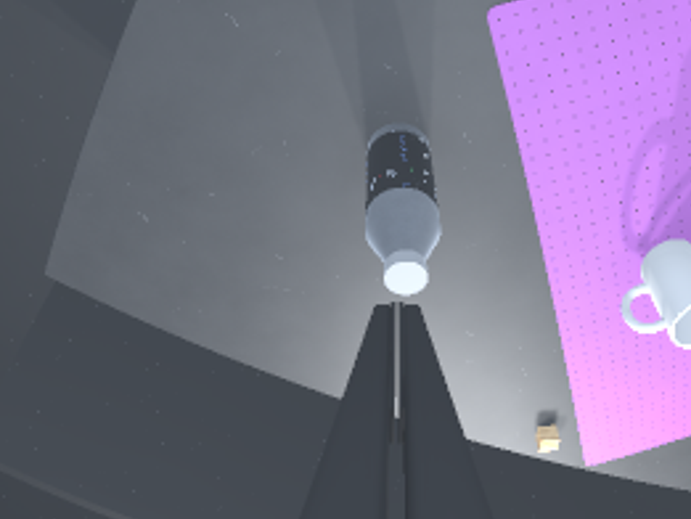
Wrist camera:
What's nearer the camera in this picture, the mug at pixel x=679, y=292 or the bottle at pixel x=401, y=205?
=> The bottle
Need depth of pixel x=186, y=229 from the camera. No need to be exact. Don't use digits.
=> Sixty-seven centimetres
Is pixel x=181, y=72 less than 80 centimetres out from the lens? Answer yes or no.
=> Yes
